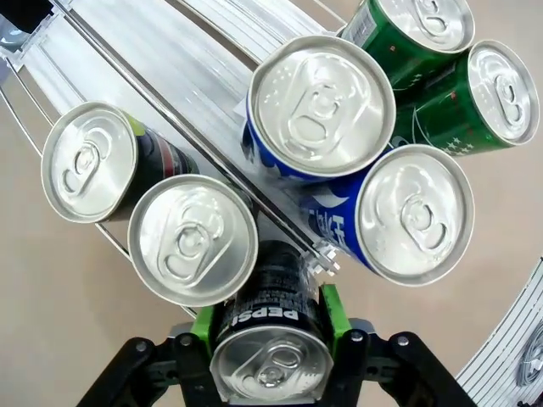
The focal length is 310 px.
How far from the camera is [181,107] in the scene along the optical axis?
23.0cm

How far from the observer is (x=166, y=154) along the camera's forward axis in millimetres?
151

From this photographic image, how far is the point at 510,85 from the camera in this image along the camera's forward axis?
0.342ft

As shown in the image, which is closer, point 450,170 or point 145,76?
point 450,170

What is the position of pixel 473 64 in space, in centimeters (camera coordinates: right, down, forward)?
(8.8, -6.2, 10.3)

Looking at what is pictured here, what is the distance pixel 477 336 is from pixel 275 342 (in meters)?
0.290

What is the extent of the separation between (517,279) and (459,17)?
0.302 meters

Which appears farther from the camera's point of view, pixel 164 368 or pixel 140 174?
pixel 140 174

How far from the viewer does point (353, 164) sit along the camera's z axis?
0.325 feet

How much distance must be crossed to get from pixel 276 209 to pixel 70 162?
0.155 meters

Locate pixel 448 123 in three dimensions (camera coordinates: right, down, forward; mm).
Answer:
(85, -40, 127)

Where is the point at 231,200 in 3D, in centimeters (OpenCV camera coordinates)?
(-1.6, -0.2, 11.5)

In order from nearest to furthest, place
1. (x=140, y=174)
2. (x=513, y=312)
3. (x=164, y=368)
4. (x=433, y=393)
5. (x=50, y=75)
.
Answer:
(x=433, y=393) → (x=164, y=368) → (x=140, y=174) → (x=50, y=75) → (x=513, y=312)

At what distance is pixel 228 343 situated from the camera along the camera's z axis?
0.100m

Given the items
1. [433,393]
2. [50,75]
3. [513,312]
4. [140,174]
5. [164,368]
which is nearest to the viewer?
[433,393]

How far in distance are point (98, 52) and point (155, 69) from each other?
0.066m

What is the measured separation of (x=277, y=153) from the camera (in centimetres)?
9.9

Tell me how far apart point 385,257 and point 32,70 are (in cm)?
34.5

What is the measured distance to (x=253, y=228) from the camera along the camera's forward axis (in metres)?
0.115

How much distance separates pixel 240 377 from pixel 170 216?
0.222 feet

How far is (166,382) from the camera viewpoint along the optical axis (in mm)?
96

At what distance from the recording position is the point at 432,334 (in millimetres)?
255
